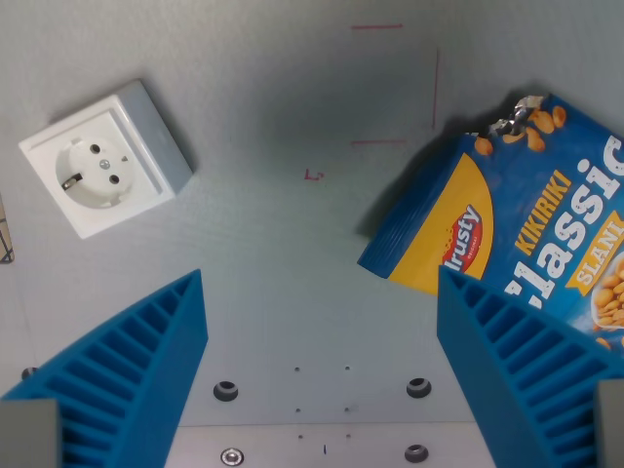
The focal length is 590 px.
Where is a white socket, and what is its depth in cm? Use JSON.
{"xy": [109, 163], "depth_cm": 33.9}
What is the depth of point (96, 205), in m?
0.346
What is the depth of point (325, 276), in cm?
40.7
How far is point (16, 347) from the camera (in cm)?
42.5
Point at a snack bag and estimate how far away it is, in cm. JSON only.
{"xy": [517, 209], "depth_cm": 36.4}
